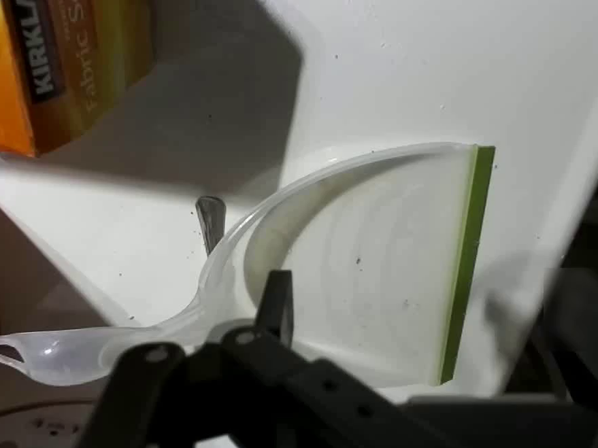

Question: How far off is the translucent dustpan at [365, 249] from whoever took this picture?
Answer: The distance between the lens and the translucent dustpan at [365, 249] is 35.9cm.

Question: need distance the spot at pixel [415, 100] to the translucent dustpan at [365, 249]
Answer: A straight line from the spot at pixel [415, 100] to the translucent dustpan at [365, 249] would be 11.2cm long.

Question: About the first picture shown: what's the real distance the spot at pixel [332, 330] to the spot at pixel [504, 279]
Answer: The distance from the spot at pixel [332, 330] to the spot at pixel [504, 279] is 13.9cm.

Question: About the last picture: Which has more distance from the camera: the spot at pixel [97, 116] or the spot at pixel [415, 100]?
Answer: Given the spot at pixel [415, 100] and the spot at pixel [97, 116], the farther one from the lens is the spot at pixel [415, 100].

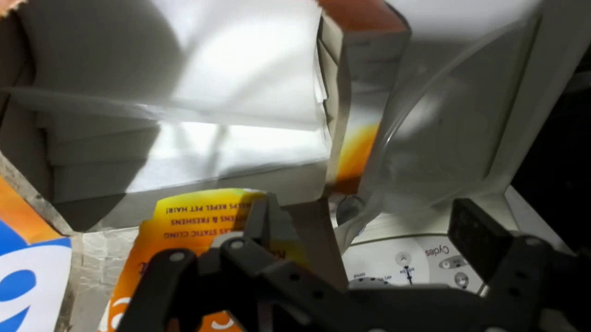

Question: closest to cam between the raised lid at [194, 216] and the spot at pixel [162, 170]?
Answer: Between the raised lid at [194, 216] and the spot at pixel [162, 170], the one closer to the camera is the raised lid at [194, 216].

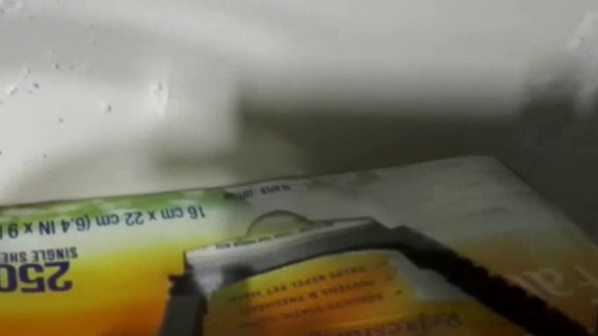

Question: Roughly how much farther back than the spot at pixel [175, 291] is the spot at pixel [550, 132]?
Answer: The front-to-back separation from the spot at pixel [175, 291] back to the spot at pixel [550, 132] is 11.3cm.

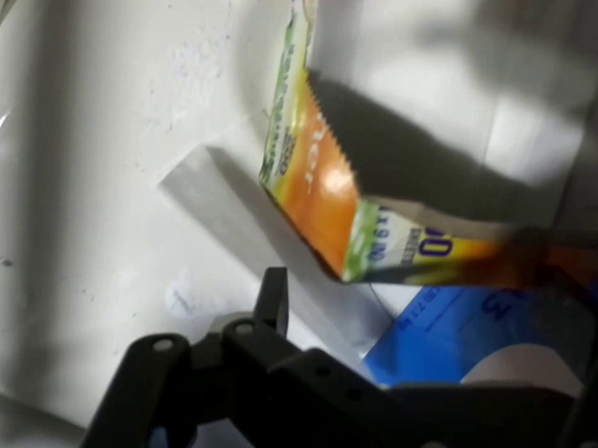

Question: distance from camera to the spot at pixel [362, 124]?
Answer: The depth of the spot at pixel [362, 124] is 24.2cm.

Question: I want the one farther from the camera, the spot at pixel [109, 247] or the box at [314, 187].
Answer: Of the spot at pixel [109, 247] and the box at [314, 187], the camera is farther from the spot at pixel [109, 247].

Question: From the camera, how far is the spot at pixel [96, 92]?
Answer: The camera sees the spot at pixel [96, 92] at a depth of 23.8cm.

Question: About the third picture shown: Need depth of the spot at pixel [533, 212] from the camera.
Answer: Measured from the camera, the spot at pixel [533, 212] is 21.9cm away.

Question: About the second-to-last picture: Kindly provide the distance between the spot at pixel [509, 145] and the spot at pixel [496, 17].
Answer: Going straight from the spot at pixel [509, 145] to the spot at pixel [496, 17] covers 5.0cm.

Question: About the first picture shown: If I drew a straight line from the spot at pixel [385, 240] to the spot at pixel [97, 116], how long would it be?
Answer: A string stretched from the spot at pixel [385, 240] to the spot at pixel [97, 116] would measure 20.1cm.

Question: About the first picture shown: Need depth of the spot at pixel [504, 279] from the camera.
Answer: Looking through the camera, the spot at pixel [504, 279] is about 35.8cm away.

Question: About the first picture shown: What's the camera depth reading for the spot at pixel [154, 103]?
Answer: The estimated depth of the spot at pixel [154, 103] from the camera is 32.9cm.

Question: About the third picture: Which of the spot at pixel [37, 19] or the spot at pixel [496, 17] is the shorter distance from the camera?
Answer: Looking at the spot at pixel [37, 19] and the spot at pixel [496, 17], what sits nearer the lens is the spot at pixel [37, 19].

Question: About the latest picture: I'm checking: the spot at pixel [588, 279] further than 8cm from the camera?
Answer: yes

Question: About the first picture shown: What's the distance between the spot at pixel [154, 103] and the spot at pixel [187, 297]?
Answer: The direct distance between the spot at pixel [154, 103] and the spot at pixel [187, 297] works out to 15.7cm.

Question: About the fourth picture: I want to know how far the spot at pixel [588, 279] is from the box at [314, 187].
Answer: A string stretched from the spot at pixel [588, 279] to the box at [314, 187] would measure 11.2cm.

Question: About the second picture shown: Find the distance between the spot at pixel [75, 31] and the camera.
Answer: The distance from the camera to the spot at pixel [75, 31] is 20.2cm.

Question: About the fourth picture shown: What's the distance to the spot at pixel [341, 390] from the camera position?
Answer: The spot at pixel [341, 390] has a depth from the camera of 8.6cm.

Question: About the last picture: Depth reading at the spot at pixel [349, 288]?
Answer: Measured from the camera, the spot at pixel [349, 288] is 29.5cm away.

